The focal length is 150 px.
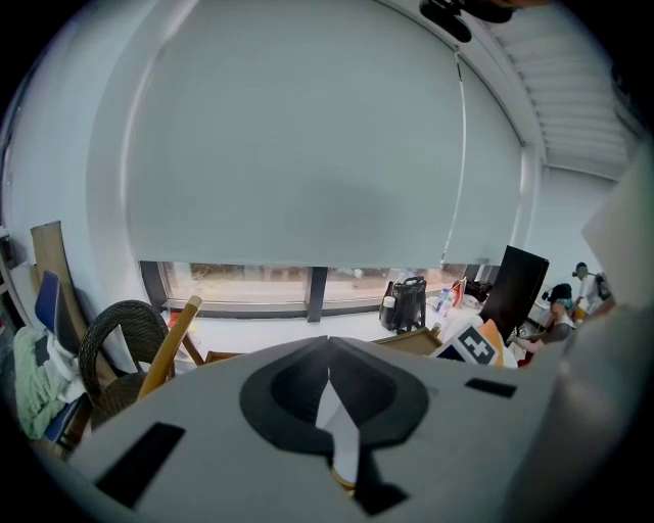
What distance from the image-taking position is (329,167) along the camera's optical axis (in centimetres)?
54.5

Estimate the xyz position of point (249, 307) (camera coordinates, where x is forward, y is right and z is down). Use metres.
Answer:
(0.815, -0.440, 0.268)

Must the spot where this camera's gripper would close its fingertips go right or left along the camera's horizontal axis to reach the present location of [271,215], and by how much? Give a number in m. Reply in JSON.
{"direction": "left", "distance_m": 0.218}

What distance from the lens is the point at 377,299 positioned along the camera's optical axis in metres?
1.07

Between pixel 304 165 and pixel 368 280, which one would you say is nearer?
pixel 304 165

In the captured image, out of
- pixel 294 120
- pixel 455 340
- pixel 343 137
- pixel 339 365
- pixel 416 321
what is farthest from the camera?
pixel 416 321

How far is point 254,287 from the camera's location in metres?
0.90

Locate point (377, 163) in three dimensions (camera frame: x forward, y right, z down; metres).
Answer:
(0.585, 0.220, -0.422)

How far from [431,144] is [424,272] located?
1138mm

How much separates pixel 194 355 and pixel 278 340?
0.51 m

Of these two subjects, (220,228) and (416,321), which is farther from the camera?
(416,321)

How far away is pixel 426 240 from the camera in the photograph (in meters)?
0.81

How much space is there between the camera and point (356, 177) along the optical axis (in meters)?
0.58

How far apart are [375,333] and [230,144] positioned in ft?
3.68

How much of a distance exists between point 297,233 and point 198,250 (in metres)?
0.42

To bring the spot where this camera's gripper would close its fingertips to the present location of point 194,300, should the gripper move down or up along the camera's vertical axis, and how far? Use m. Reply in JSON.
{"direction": "down", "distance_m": 0.031}

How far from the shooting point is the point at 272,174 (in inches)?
19.76

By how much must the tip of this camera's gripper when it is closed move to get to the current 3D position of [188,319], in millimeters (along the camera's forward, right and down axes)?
(119, -274, 58)

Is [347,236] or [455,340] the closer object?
[455,340]

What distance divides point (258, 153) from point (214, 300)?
836mm

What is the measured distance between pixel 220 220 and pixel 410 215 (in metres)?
0.86

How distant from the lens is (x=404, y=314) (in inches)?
32.23

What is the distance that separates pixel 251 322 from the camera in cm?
77.2

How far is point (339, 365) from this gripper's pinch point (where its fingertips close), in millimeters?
24

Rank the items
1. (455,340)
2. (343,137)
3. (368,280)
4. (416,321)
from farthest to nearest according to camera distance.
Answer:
(368,280), (416,321), (343,137), (455,340)

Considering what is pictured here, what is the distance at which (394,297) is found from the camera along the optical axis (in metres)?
0.84

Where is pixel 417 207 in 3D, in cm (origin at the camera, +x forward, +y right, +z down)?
(71.4, 47.4, -28.0)
